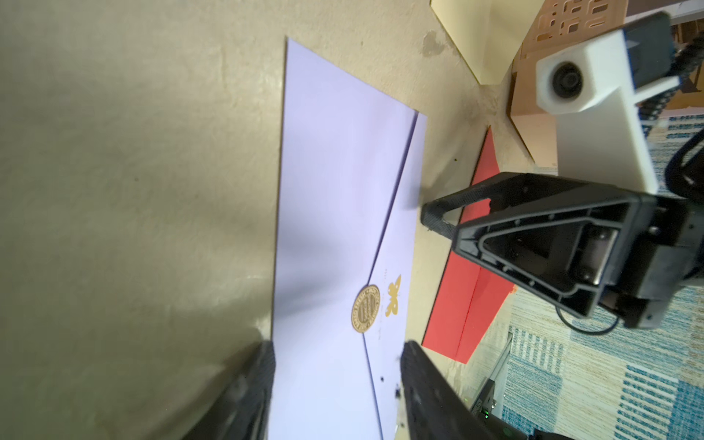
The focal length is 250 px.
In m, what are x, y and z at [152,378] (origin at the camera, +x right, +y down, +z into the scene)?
(-0.054, 0.045, 0.071)

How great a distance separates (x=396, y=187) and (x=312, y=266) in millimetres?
71

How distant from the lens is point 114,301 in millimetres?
63

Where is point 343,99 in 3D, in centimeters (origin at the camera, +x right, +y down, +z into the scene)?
(0.1, -4.7, 10.8)

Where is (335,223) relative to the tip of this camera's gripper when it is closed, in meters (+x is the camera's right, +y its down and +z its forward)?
(-0.003, -0.046, 0.019)

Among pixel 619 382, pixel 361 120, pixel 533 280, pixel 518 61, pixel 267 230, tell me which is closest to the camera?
pixel 267 230

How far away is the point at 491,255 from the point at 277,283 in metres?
0.118

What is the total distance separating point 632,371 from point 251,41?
2.684 feet

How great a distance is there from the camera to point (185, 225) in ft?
0.235

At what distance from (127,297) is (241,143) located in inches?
1.99

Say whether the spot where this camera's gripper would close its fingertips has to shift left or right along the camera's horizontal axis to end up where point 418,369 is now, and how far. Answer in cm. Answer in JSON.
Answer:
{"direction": "right", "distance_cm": 2.6}

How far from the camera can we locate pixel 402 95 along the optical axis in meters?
0.140

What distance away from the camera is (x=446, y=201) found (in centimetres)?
17.0

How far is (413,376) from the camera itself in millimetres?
86

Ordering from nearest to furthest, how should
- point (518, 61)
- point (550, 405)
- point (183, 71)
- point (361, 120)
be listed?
1. point (183, 71)
2. point (361, 120)
3. point (518, 61)
4. point (550, 405)

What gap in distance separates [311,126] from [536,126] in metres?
0.354

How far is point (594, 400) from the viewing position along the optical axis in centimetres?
52.8

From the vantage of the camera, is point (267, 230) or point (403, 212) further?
point (403, 212)

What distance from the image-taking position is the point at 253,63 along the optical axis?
0.259 ft

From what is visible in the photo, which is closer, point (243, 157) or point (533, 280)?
point (243, 157)

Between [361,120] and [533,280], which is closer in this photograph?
[361,120]

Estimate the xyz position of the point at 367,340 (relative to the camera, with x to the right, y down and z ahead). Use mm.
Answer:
(16, 71, 147)

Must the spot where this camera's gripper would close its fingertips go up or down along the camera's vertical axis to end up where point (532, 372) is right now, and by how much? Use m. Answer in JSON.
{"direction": "down", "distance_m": 0.310}

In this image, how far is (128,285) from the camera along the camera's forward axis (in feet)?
0.211

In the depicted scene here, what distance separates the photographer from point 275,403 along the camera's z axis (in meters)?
0.103

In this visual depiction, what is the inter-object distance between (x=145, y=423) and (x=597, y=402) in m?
0.822

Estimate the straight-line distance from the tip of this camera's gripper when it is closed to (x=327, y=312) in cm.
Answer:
2.5
